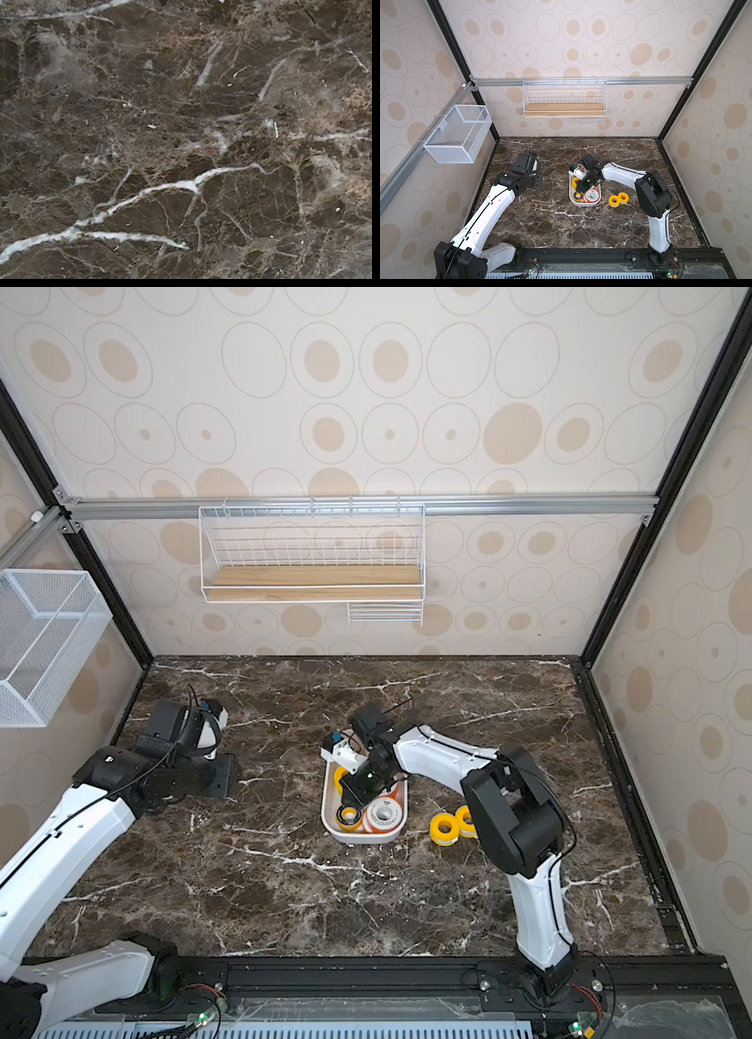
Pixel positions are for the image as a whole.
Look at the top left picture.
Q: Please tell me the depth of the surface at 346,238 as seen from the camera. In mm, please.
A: 260 mm.
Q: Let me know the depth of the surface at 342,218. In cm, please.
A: 26.5 cm.
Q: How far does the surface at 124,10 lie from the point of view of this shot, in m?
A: 0.335 m.
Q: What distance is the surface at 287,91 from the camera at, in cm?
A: 29.8 cm.
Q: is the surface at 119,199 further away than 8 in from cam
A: Yes.
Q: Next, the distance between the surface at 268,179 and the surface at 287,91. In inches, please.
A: 2.9 in.
